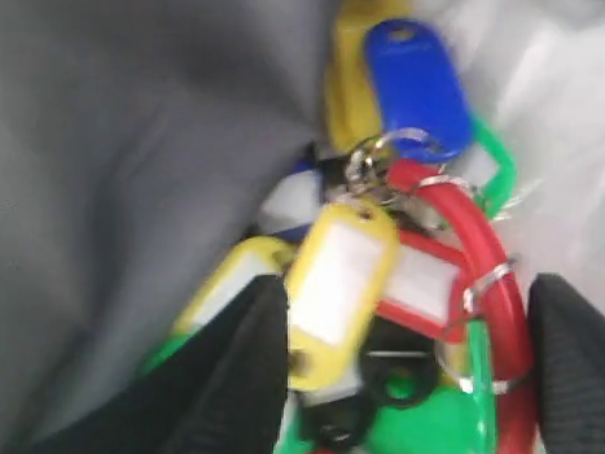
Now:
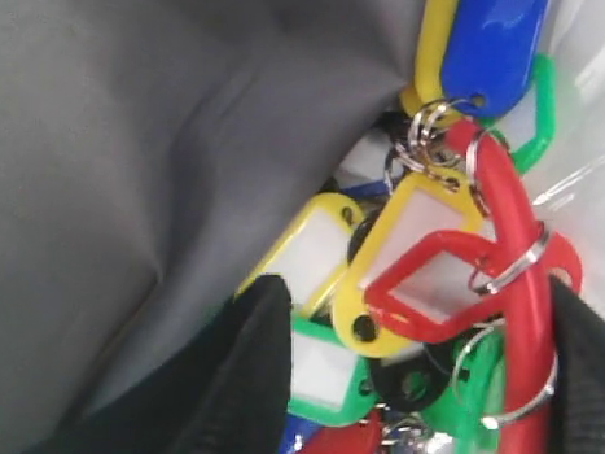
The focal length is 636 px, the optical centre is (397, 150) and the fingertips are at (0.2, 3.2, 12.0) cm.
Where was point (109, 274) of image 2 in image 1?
[38, 327]
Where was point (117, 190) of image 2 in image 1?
[40, 245]
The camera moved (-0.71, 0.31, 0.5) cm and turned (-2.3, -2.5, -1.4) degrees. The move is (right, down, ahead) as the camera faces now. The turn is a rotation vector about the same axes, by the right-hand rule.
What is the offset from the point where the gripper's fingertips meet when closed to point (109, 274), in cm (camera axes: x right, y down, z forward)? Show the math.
Same point in image 1: (38, 327)
Lens distortion: too large to triangulate
Estimated depth ≈ 18.6 cm
Right of the camera = (x − centre x) × depth / focal length = (109 − 397) × 18.6 / 636 = -8.4 cm
Down from the camera = (y − centre y) × depth / focal length = (274 − 150) × 18.6 / 636 = 3.6 cm
From the fingertips = (right, down, depth) − fingertips = (-8.4, 3.6, 18.6) − (0.2, 3.2, 12.0) = (-8.6, 0.4, 6.6) cm
If I closed now, would that point be between the fingertips? no
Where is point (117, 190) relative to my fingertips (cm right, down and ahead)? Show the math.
Same point in image 1: (40, 245)
Lens distortion: too large to triangulate
Estimated depth ≈ 18.4 cm
Right of the camera = (x − centre x) × depth / focal length = (117 − 397) × 18.4 / 636 = -8.1 cm
Down from the camera = (y − centre y) × depth / focal length = (190 − 150) × 18.4 / 636 = 1.2 cm
From the fingertips = (right, down, depth) − fingertips = (-8.1, 1.2, 18.4) − (0.2, 3.2, 12.0) = (-8.3, -2.0, 6.4) cm
If I closed now, would that point be between the fingertips? no
